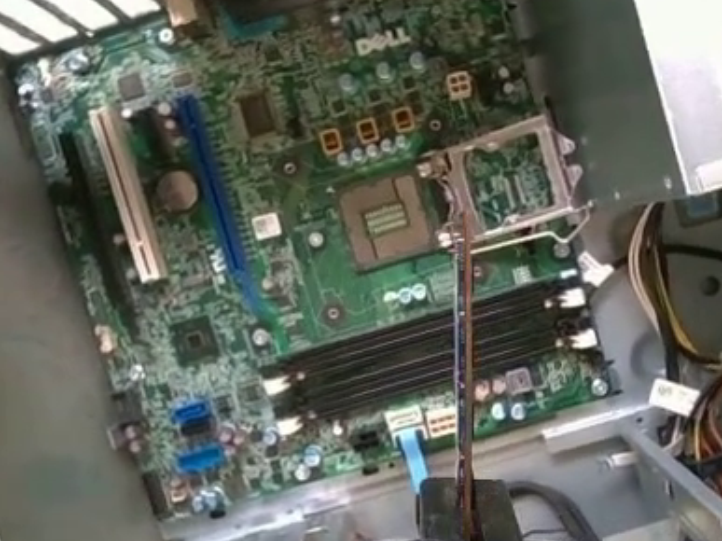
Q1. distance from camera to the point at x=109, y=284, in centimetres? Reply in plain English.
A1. I'd say 37.4 centimeters.

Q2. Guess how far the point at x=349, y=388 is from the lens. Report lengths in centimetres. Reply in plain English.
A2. Roughly 36.6 centimeters.

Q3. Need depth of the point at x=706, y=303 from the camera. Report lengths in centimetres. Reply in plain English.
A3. Maybe 36.6 centimeters.

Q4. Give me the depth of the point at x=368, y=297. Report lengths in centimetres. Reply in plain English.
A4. It's roughly 37.0 centimeters from the lens.

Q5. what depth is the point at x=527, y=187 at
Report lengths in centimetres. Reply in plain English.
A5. Somewhere near 36.1 centimeters.

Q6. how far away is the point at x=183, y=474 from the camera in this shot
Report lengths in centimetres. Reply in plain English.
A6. The camera is 37.8 centimeters from the point at x=183, y=474.

